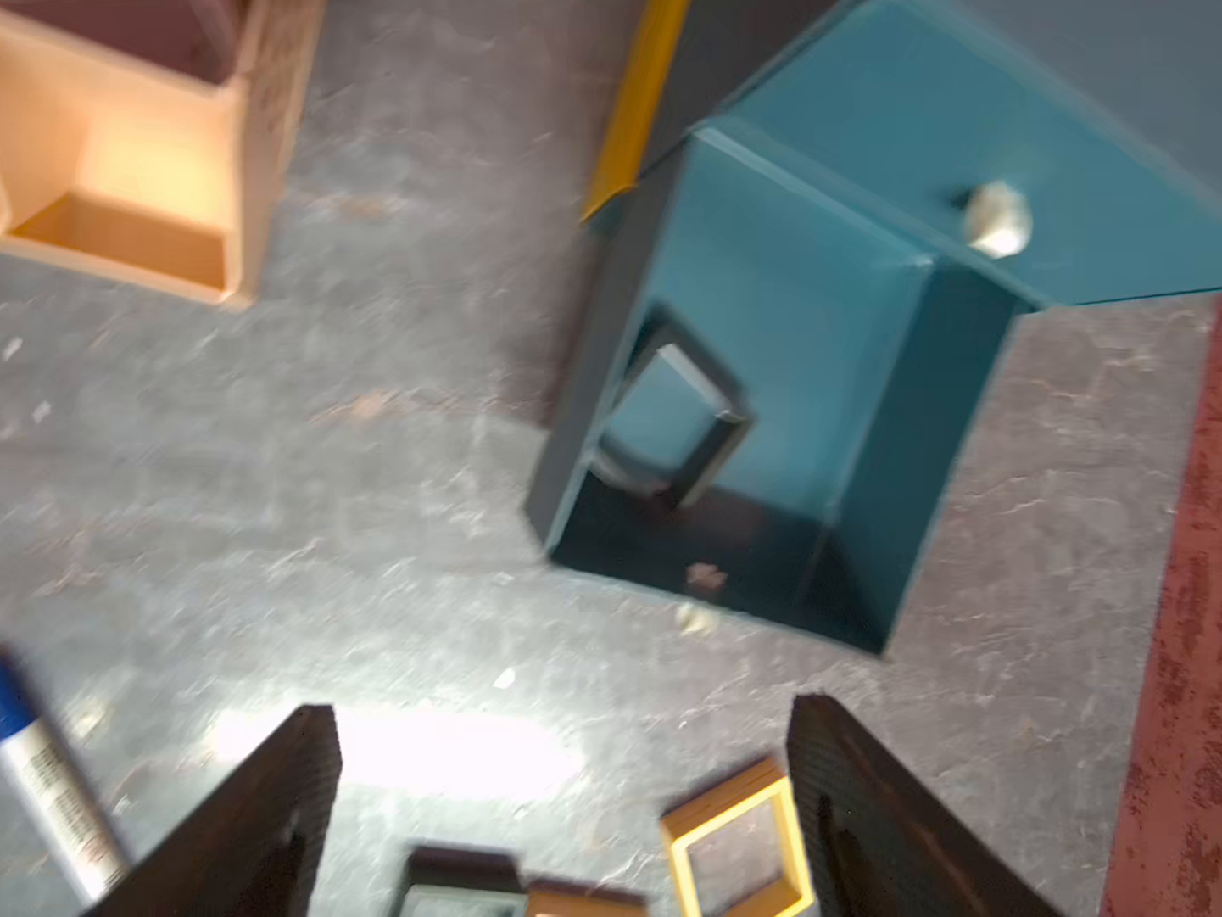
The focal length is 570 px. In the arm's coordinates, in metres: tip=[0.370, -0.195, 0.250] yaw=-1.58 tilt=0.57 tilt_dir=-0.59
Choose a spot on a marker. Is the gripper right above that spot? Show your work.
Marker: pixel (70, 823)
Where the gripper would land: (424, 500)
Offset right in the image ~ -0.160 m
Offset up in the image ~ -0.128 m
Image right, in the arm's axes = (cos(yaw), sin(yaw)) = (cos(-1.58), sin(-1.58)) = (-0.009, -1.000)
Image up, in the arm's axes = (-sin(yaw), cos(yaw)) = (1.000, -0.009)
Move = offset right * image right + offset up * image up = -0.160 * (-0.009, -1.000) + (-0.128) * (1.000, -0.009) = (-0.127, 0.161) m
New position = tip + move = (0.370, -0.195) + (-0.127, 0.161) = (0.243, -0.034) m
Distance to move = sqrt((-0.127)**2 + 0.161**2) = 0.205 m
Lined up (within 0.02 m)? 0.205 >= 0.02, so no
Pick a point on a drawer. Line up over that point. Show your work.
Drawer: pixel (906, 102)
Where the gripper would land: (424, 500)
Offset right in the image ~ 0.122 m
Offset up in the image ~ 0.133 m
Image right, in the arm's axes = (cos(yaw), sin(yaw)) = (cos(-1.58), sin(-1.58)) = (-0.009, -1.000)
Image up, in the arm's axes = (-sin(yaw), cos(yaw)) = (1.000, -0.009)
Move = offset right * image right + offset up * image up = 0.122 * (-0.009, -1.000) + 0.133 * (1.000, -0.009) = (0.132, -0.123) m
New position = tip + move = (0.370, -0.195) + (0.132, -0.123) = (0.502, -0.318) m
Distance to move = sqrt(0.132**2 + (-0.123)**2) = 0.180 m
Lined up already (within 0.02 m)? 0.180 >= 0.02, so no
